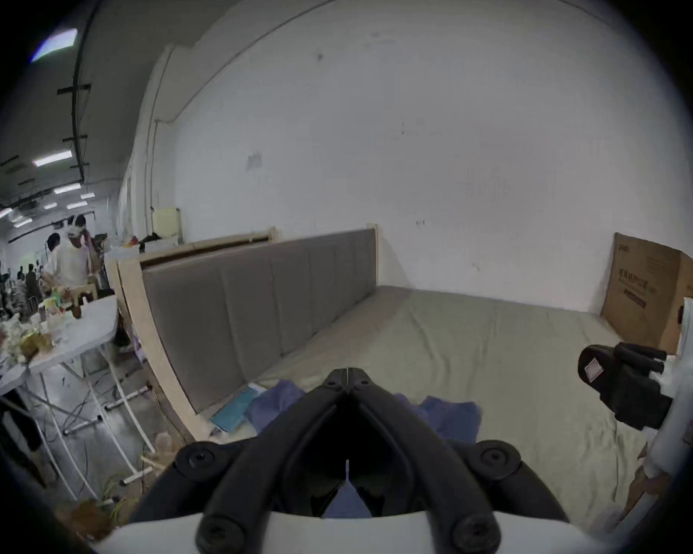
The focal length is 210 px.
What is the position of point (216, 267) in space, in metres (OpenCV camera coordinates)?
(-0.276, -0.021, 0.404)

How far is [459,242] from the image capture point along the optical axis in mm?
1051

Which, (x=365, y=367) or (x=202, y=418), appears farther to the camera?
(x=365, y=367)

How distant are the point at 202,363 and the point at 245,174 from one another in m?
1.773

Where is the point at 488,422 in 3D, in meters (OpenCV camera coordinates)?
(0.311, 0.314, 0.329)

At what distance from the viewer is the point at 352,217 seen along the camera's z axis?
130.6 centimetres

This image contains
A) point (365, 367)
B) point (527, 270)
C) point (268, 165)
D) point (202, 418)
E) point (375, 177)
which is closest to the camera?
point (202, 418)

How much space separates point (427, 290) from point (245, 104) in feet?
7.431

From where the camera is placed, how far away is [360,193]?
4.069ft

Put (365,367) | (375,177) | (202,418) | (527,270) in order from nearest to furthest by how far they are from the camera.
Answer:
(202,418), (365,367), (527,270), (375,177)

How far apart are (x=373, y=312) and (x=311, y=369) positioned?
0.436 metres

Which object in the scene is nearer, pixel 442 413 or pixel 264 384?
pixel 442 413

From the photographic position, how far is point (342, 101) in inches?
43.84

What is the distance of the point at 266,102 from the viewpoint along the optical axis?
4.469ft

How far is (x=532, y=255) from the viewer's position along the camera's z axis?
0.861 m

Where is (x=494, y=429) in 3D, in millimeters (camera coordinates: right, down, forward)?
(315, 321, 306)

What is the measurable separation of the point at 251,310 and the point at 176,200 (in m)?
3.220

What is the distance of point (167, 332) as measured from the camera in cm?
30.3

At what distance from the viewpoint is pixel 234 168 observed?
1691 mm

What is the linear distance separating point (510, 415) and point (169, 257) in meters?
1.507

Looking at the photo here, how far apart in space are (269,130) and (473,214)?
1.621m

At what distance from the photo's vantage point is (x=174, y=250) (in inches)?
36.88

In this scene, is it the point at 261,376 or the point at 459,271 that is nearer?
the point at 261,376
